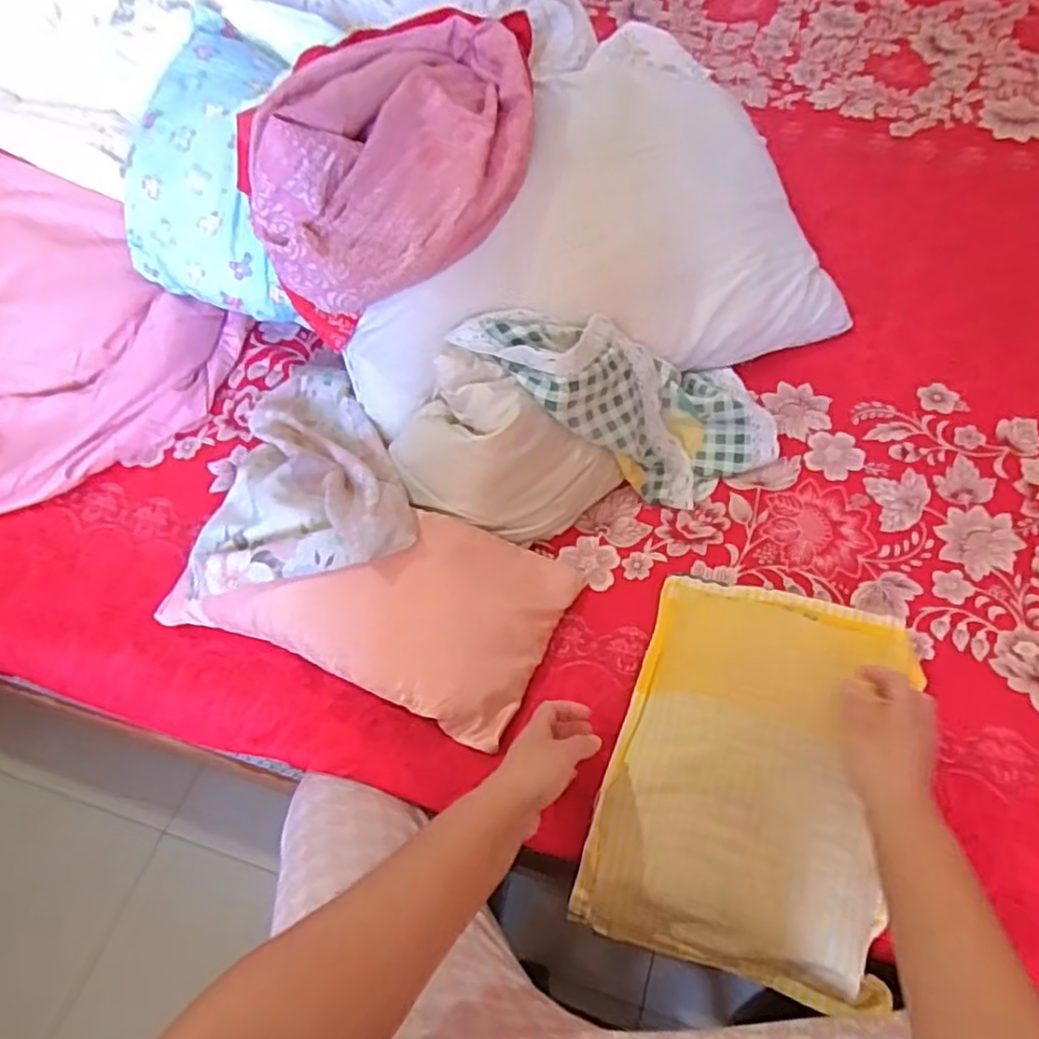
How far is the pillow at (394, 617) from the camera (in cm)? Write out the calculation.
Edge pixels: (185, 567), (521, 702)
Real span ≈ 37.6 cm
Span in the image = √((521 - 185)² + (702 - 567)²) = 362 px
Focal length ≈ 690 px
Distance from the camera = focal length × real span / span in the image = 690 × 37.6 / 362 = 71.7 cm
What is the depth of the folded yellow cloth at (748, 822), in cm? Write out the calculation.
Edge pixels: (828, 603), (728, 973)
Real span ≈ 35.5 cm
Span in the image = √((828 - 728)² + (973 - 603)²) = 383 px
Distance from the camera = focal length × real span / span in the image = 690 × 35.5 / 383 = 64.0 cm
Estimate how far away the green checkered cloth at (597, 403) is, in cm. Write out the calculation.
Edge pixels: (482, 315), (708, 494)
Real span ≈ 33.0 cm
Span in the image = √((708 - 482)² + (494 - 315)²) = 288 px
Distance from the camera = focal length × real span / span in the image = 690 × 33.0 / 288 = 79.1 cm
